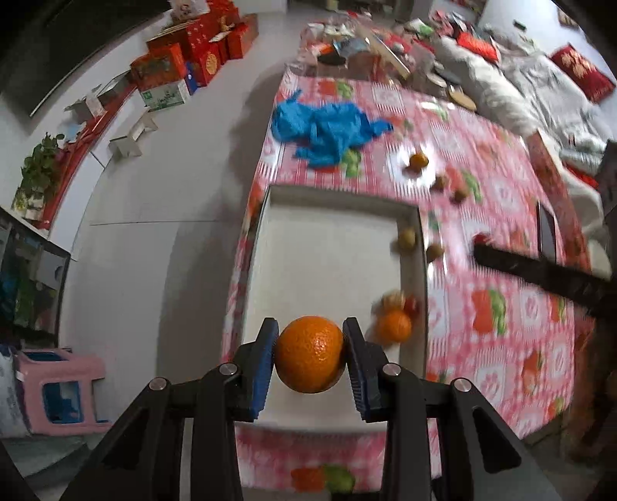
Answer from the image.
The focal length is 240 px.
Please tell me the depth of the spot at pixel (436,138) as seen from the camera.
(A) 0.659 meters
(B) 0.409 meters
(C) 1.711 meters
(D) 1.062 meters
(B) 0.409 meters
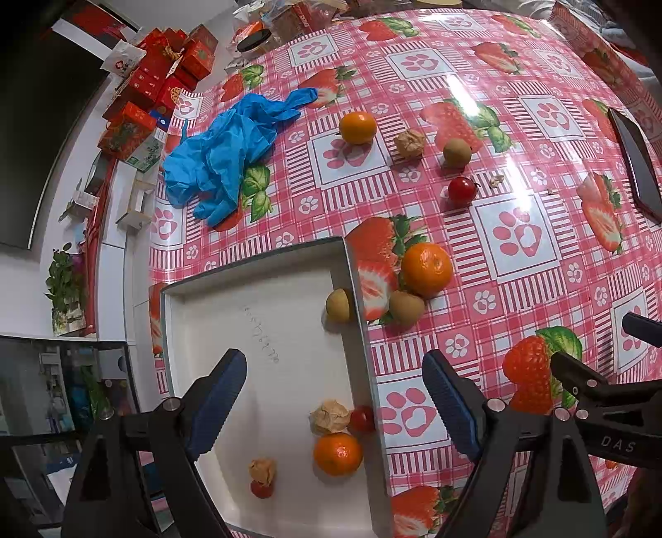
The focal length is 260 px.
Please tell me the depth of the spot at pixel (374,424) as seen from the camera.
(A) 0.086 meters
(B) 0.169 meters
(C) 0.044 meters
(B) 0.169 meters
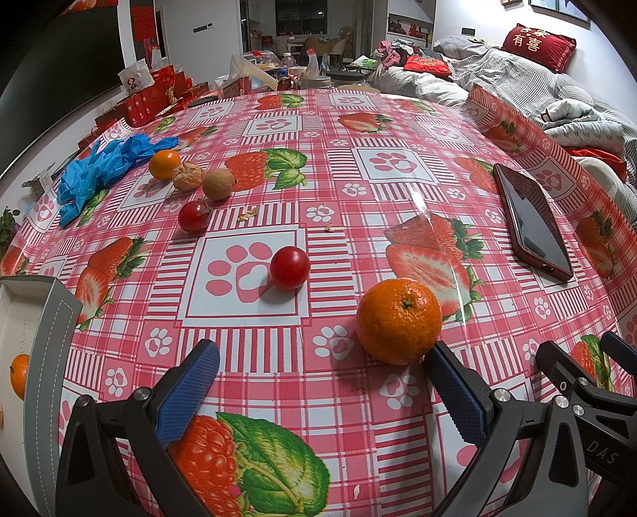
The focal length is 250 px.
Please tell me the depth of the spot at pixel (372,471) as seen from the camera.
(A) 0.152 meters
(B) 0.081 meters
(B) 0.081 meters
